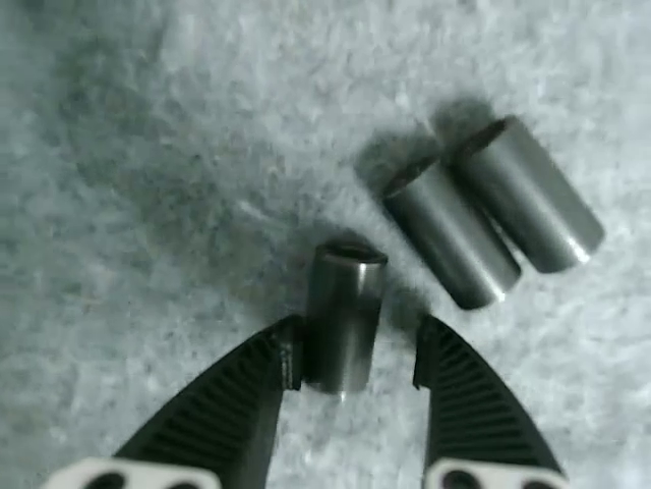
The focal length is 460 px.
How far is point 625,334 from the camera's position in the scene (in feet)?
0.399

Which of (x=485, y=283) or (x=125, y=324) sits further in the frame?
(x=125, y=324)

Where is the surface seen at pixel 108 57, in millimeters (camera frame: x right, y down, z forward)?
(-56, -45, 111)

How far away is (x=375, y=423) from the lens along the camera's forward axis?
0.422ft

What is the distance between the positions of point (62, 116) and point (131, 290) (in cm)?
4.7

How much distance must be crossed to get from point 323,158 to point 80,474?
0.080m

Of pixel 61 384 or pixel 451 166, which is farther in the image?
pixel 61 384

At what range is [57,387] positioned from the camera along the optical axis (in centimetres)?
12.9

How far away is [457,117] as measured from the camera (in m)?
0.112

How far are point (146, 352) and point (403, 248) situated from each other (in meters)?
0.076

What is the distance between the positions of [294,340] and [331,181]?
40mm

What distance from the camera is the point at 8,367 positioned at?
0.422 feet

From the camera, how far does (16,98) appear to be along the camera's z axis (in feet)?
0.373

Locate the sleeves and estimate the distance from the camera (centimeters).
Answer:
(530, 197), 10.0 centimeters

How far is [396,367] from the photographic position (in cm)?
12.5

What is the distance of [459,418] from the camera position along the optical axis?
8.9cm

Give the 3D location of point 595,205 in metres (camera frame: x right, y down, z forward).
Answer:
(0.064, -0.010, 0.115)
